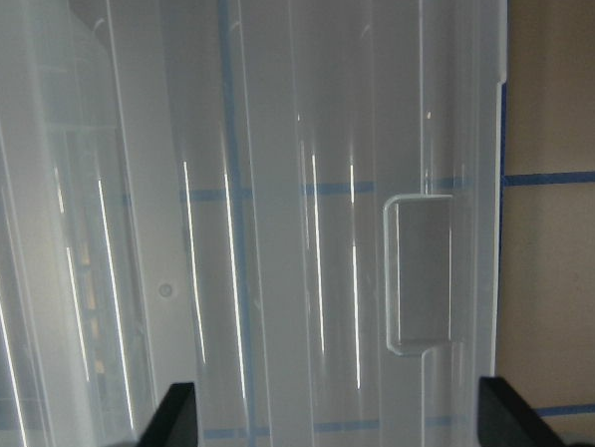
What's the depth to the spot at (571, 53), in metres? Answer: Approx. 0.406 m
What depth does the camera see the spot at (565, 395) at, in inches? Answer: Approx. 18.5 in
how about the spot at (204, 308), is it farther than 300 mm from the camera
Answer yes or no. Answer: Yes
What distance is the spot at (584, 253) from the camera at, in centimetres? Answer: Approx. 44.2 cm
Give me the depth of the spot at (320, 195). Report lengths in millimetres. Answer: Approx. 422 mm
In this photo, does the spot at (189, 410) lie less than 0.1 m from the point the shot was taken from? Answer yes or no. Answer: No
